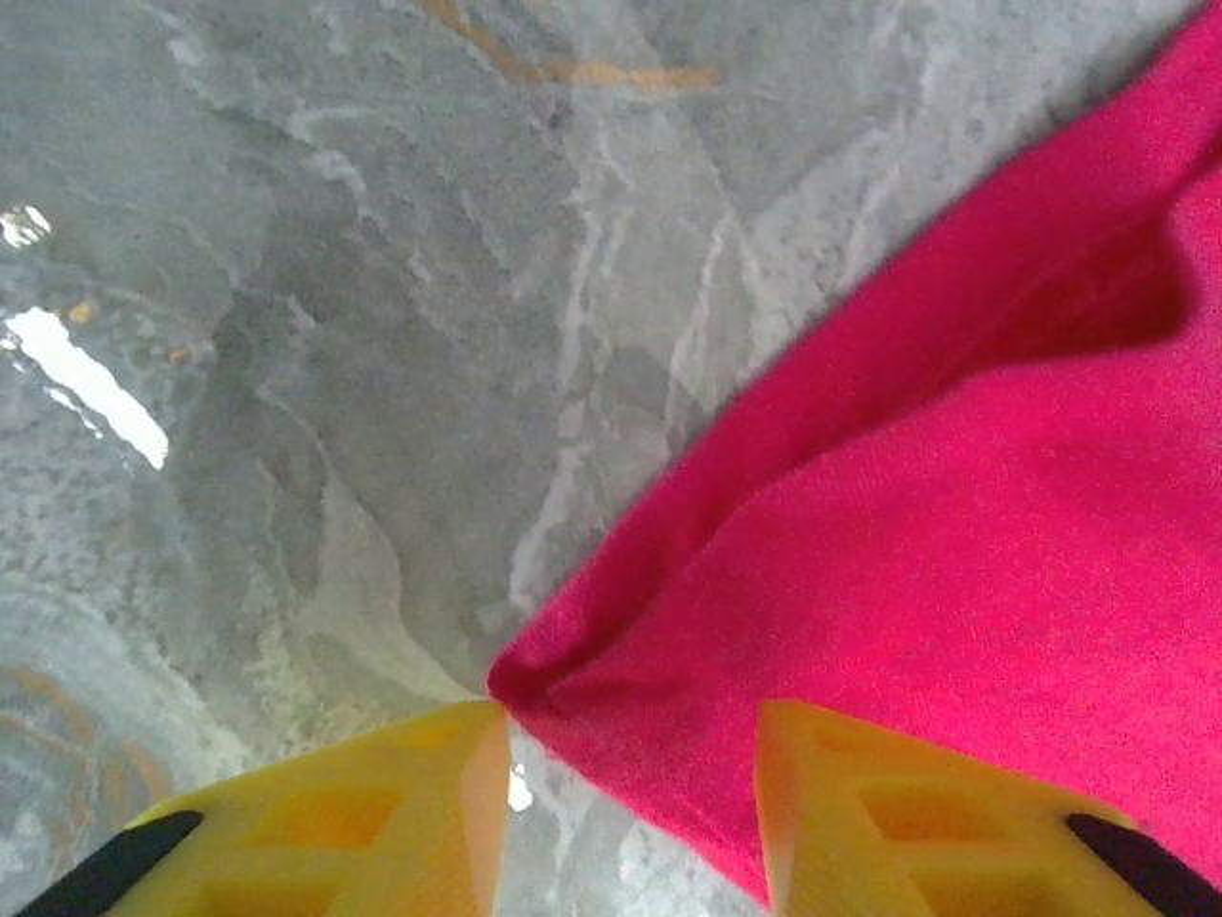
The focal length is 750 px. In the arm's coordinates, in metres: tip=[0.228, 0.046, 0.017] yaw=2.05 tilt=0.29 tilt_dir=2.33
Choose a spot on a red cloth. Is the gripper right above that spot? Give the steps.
Red cloth: at (944, 533)
Where the gripper would land: (627, 733)
Gap right in the picture ≈ 0.043 m
Gap up in the picture ≈ 0.022 m
Picture right, in the arm's axes = (cos(yaw), sin(yaw)) = (cos(2.05), sin(2.05)) = (-0.461, 0.887)
Picture up, in the arm's axes = (-sin(yaw), cos(yaw)) = (-0.887, -0.461)
Move = gap right × picture right + gap up × picture up = 0.043 × (-0.461, 0.887) + 0.022 × (-0.887, -0.461) = (-0.039, 0.028) m
Goal = tip + move = (0.228, 0.046) + (-0.039, 0.028) = (0.189, 0.074) m
Length of the move = √((-0.039)² + 0.028²) = 0.048 m
Lined up (within 0.02 m)? 0.048 ≥ 0.02, so no
